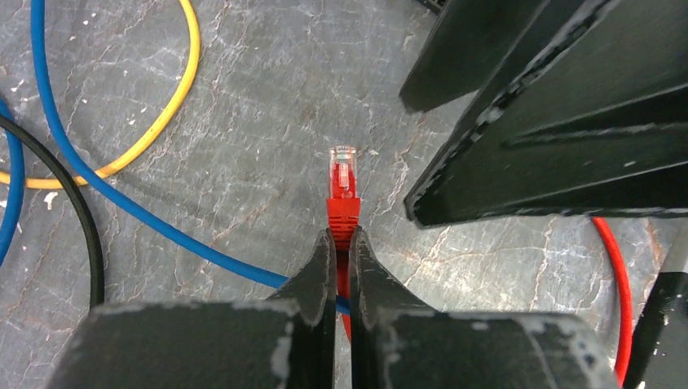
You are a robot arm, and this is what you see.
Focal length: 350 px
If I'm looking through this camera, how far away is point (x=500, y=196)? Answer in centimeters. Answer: 9.4 centimeters.
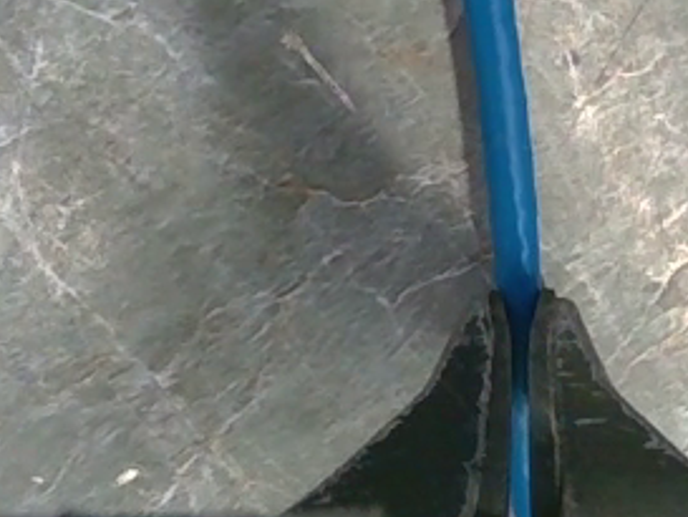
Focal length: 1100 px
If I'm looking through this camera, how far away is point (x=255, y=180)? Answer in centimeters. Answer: 14.4 centimeters.
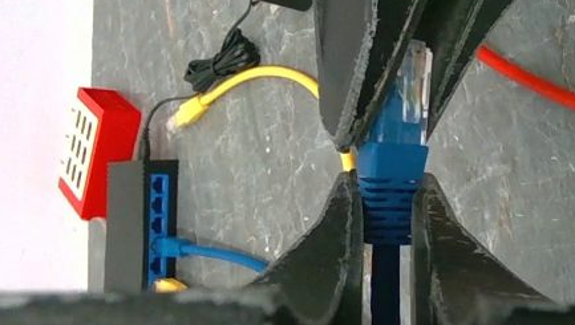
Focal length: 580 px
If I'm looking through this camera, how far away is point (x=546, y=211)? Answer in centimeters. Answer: 21.7 centimeters.
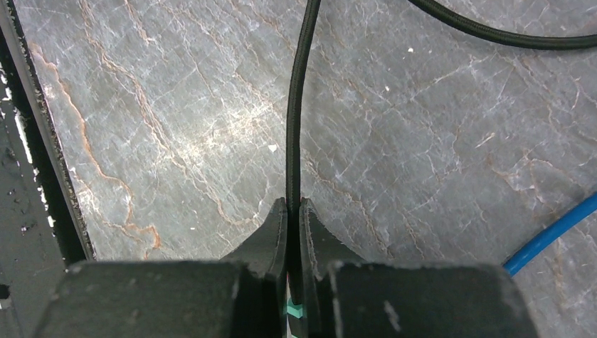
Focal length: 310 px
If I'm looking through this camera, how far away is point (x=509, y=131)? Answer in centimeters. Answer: 16.9 centimeters.
